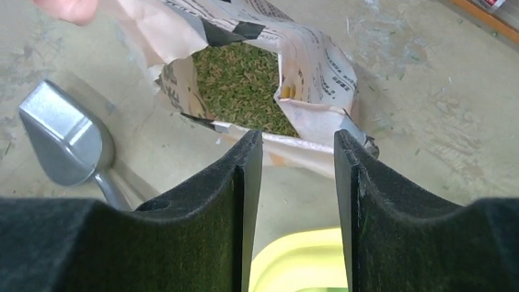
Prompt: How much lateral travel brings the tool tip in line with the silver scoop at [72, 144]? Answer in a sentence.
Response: It's 27.8 cm left.

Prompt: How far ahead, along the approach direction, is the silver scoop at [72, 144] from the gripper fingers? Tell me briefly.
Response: Close to 15.0 cm.

